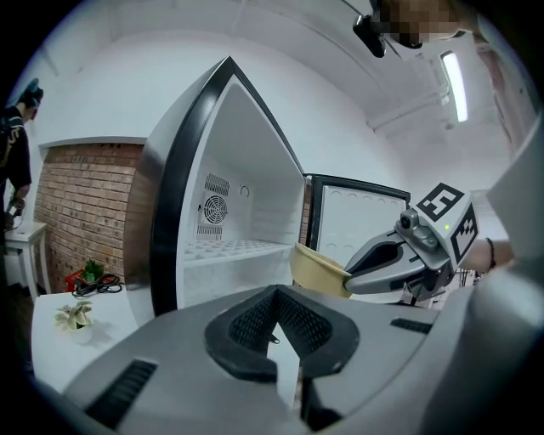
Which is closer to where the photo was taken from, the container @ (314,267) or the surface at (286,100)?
The container @ (314,267) is closer to the camera.
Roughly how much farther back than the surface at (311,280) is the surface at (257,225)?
The surface at (257,225) is 0.322 m farther back.
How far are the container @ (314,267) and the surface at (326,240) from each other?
approx 0.259 m
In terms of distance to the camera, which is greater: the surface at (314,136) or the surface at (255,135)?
I think the surface at (314,136).
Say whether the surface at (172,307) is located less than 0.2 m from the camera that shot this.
Yes.
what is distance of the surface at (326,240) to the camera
Looks like 0.398 m.
